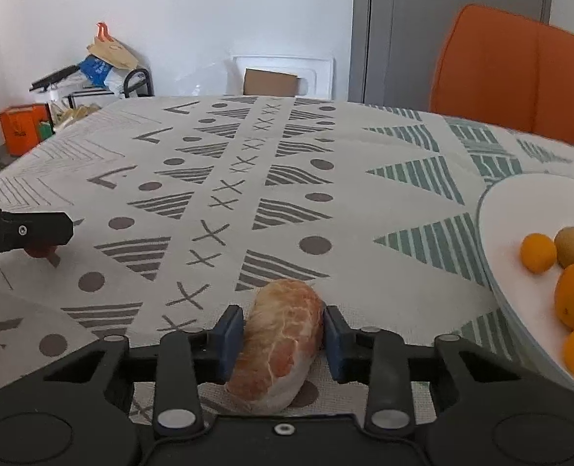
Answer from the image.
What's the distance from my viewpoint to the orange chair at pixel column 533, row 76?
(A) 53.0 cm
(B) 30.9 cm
A
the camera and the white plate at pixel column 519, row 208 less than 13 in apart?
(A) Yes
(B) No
A
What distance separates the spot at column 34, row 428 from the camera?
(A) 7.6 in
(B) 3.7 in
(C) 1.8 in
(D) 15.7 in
C
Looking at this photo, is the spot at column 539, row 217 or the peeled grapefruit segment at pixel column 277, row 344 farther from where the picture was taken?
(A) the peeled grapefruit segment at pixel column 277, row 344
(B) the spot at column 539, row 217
B
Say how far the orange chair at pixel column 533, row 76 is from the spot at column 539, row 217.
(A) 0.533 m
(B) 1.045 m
A
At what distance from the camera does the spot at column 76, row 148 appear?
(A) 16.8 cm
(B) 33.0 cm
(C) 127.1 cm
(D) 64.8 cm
B
